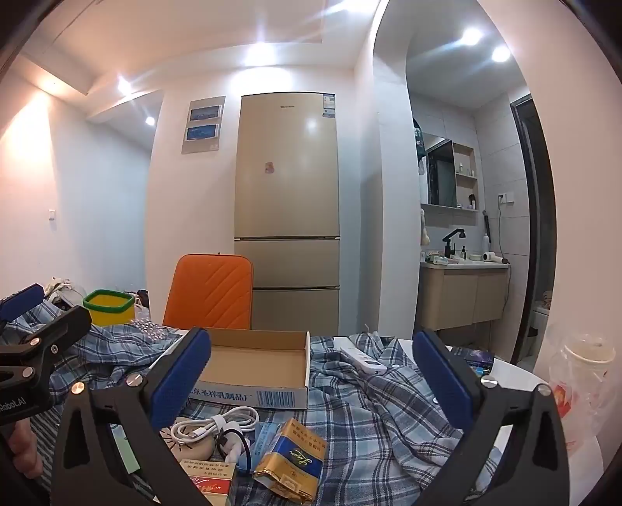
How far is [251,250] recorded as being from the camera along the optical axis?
114.5 cm

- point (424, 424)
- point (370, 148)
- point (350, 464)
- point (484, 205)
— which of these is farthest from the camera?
point (484, 205)

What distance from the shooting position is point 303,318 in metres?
1.184

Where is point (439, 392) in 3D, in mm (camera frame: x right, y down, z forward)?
(51, 52, 74)

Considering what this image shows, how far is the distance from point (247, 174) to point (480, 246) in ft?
6.377

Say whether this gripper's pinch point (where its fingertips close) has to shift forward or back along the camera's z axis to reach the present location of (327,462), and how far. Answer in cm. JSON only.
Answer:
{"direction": "forward", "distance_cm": 5.5}

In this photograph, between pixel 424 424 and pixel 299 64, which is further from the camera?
pixel 299 64

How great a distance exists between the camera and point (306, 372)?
30.5 centimetres

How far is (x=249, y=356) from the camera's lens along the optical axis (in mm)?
418

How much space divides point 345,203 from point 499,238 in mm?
1364

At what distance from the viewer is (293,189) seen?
1132 millimetres

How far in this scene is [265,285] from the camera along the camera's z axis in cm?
116.2

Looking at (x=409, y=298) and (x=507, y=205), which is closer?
(x=409, y=298)

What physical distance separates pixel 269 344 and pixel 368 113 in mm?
1521

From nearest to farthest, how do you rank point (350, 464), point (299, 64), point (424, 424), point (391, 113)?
point (350, 464) < point (424, 424) < point (391, 113) < point (299, 64)

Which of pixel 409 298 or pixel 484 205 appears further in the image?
pixel 484 205

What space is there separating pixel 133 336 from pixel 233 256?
0.418 metres

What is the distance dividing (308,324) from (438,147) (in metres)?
1.698

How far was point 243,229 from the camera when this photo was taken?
3.721 ft

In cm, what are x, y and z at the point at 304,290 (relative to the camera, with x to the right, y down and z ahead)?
(-3.0, 15.1, 117.4)

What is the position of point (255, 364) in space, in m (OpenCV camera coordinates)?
(-0.097, 0.186, 0.390)

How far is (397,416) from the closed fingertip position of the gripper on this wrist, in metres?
0.217

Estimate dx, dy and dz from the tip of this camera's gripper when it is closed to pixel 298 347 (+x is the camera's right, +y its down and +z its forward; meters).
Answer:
(-0.024, 0.135, 0.318)

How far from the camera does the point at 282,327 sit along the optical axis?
1182mm

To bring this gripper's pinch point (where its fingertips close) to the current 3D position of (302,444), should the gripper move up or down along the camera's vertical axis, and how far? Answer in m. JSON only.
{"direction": "down", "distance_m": 0.140}

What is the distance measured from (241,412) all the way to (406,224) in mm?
1247

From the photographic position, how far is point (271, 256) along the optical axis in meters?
1.152
